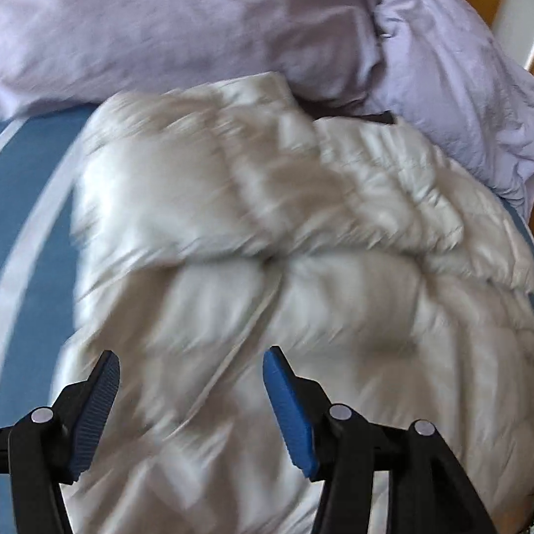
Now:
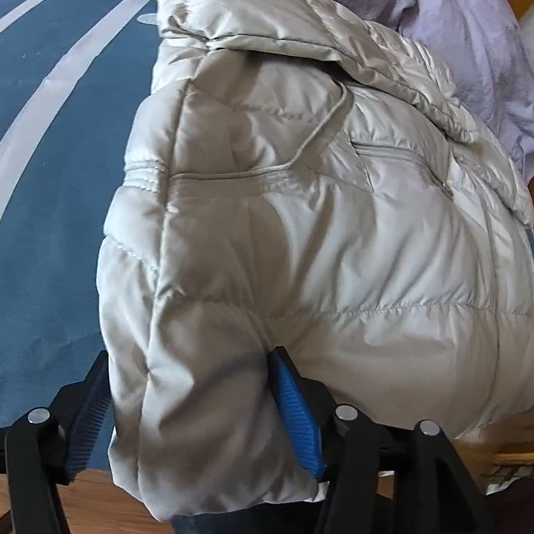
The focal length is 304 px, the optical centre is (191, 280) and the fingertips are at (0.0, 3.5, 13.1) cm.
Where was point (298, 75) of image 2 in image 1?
[216, 278]
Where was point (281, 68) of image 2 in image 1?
[197, 273]
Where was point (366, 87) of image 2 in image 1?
[308, 254]
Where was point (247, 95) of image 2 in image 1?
[153, 332]
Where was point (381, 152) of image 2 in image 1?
[312, 356]
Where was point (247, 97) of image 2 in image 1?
[152, 336]
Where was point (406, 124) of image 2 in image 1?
[351, 299]
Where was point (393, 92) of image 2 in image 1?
[342, 247]
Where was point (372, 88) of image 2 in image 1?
[316, 252]
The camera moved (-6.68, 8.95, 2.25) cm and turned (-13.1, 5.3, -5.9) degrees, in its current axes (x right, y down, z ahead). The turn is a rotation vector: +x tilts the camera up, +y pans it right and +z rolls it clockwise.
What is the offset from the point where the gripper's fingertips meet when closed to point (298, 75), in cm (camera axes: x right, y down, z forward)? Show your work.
Same point in image 1: (216, 278)
Lens distortion: too large to triangulate
Depth ≈ 15.1 cm
Right of the camera ≈ 6.7 cm
Down from the camera ≈ -13.0 cm
From the fingertips = (right, down, depth) − fingertips = (6.7, -13.0, 15.1) − (0.0, 3.5, 13.1) = (6.7, -16.5, 2.0) cm
Between the fingers? no
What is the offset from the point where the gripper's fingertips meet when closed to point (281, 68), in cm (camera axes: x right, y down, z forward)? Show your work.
Same point in image 1: (197, 273)
Lens distortion: too large to triangulate
Depth ≈ 15.0 cm
Right of the camera ≈ 5.6 cm
Down from the camera ≈ -13.3 cm
From the fingertips = (right, down, depth) − fingertips = (5.6, -13.3, 15.0) − (0.0, 3.5, 13.1) = (5.6, -16.8, 1.9) cm
Between the fingers? no
